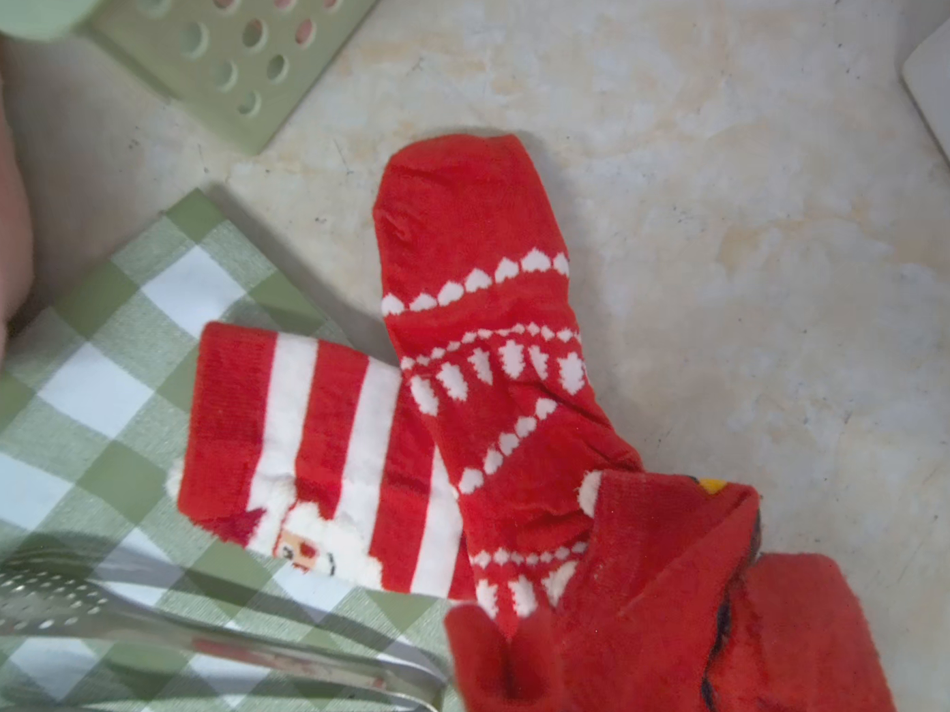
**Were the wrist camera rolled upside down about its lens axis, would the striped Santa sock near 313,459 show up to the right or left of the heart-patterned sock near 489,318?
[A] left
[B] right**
B

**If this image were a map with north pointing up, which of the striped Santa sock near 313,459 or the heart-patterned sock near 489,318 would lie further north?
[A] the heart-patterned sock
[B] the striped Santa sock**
A

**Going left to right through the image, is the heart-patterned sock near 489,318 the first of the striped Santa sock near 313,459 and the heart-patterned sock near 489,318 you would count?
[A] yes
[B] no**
B

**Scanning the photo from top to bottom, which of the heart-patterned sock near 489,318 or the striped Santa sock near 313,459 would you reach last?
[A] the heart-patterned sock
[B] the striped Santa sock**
B

